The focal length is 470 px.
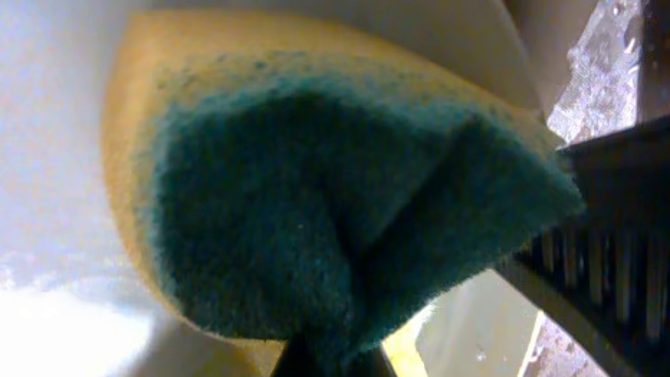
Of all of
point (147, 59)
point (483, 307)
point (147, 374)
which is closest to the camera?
point (147, 59)

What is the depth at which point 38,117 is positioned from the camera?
7.9cm

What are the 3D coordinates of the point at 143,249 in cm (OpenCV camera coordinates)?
(-3.6, 1.1, 8.7)

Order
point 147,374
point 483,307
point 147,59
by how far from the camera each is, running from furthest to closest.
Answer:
point 483,307 → point 147,374 → point 147,59

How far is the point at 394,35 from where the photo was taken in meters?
0.099

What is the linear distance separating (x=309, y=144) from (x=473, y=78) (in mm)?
46

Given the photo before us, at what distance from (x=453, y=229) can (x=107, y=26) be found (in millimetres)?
72

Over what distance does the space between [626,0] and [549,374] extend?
121 mm

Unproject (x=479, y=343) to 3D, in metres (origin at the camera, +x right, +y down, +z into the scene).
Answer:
(0.045, 0.048, 0.144)

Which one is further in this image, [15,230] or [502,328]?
[502,328]

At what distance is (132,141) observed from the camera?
0.264 ft

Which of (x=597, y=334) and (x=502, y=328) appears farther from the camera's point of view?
(x=502, y=328)

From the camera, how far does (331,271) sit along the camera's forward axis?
0.290 feet

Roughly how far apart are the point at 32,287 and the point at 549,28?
12.6 cm

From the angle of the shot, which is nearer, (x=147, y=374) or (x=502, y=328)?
(x=147, y=374)

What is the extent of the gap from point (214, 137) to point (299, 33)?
0.026 metres

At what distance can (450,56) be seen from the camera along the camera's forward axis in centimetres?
10.5

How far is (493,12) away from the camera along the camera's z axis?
103 millimetres

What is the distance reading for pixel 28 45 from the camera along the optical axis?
7.5cm

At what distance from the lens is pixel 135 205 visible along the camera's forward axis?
0.083 m

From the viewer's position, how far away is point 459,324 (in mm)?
136

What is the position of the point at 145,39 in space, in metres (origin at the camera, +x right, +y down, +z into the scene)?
(-0.032, -0.025, 0.079)

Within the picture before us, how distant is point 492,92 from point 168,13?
0.240 feet
